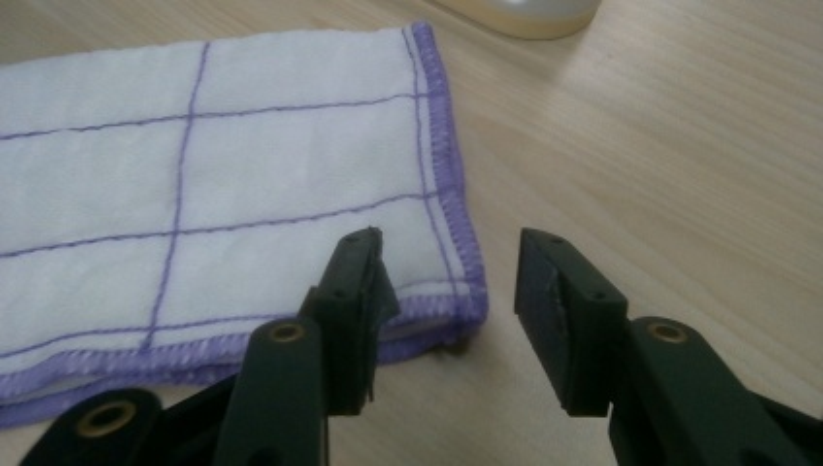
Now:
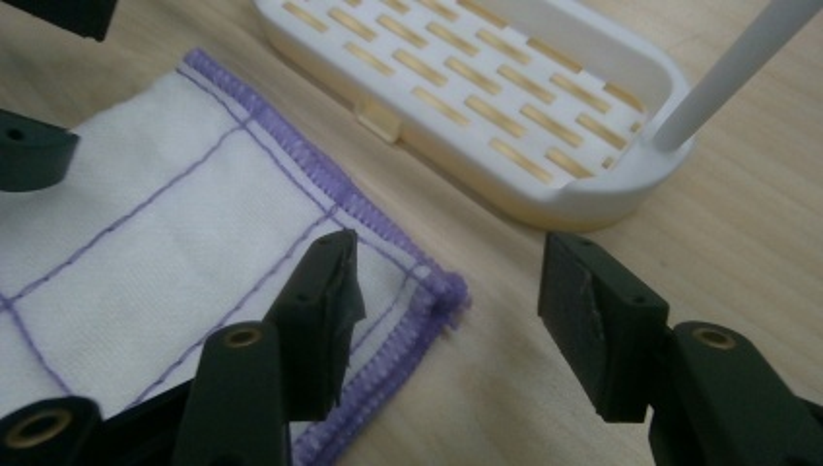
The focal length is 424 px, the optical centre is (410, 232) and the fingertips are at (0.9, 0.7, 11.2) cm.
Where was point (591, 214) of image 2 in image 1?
[552, 13]
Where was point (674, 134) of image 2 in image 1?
out of view
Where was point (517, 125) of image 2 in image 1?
out of view
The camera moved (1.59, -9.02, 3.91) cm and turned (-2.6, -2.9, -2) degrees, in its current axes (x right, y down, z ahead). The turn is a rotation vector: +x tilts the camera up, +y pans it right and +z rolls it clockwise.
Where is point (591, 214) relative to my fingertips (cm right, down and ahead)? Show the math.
Same point in image 1: (552, 13)
Lens distortion: small
Without the rotation = (552, 13) rotated by (2.6, 2.9, 2) degrees = (589, -11)
Shift in y = -11 − 214 = -225 px
Pixels from centre = -11 − 232 = -243 px
Depth = (focal length × move down − pixels from centre × move ahead) / shift = (424 × (-9.02) − (-243) × 3.91) / (-225) = (-3824.48 − (-950.13)) / (-225) = -2874.35 / (-225) = 12.8 cm
Right of the camera = (x − centre x) × depth / focal length = (591 − 410) × 12.8 / 424 = 5.5 cm
Down from the camera = (y − centre y) × depth / focal length = (214 − 232) × 12.8 / 424 = -0.5 cm
From the fingertips = (right, down, depth) − fingertips = (5.5, -0.5, 12.8) − (0.9, 0.7, 11.2) = (4.6, -1.2, 1.6) cm
Would closing now pinch that exact spot? no
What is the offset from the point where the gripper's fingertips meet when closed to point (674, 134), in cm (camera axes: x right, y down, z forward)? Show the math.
Same point in image 1: out of view, so can't triangulate
Estimated depth ≈ 11.3 cm
Right of the camera = (x − centre x) × depth / focal length = (674 − 410) × 11.3 / 424 = 7.0 cm
Down from the camera = (y − centre y) × depth / focal length = (134 − 232) × 11.3 / 424 = -2.6 cm
From the fingertips = (right, down, depth) − fingertips = (7.0, -2.6, 11.3) − (0.9, 0.7, 11.2) = (6.1, -3.3, 0.1) cm
Would closing now pinch that exact spot? no
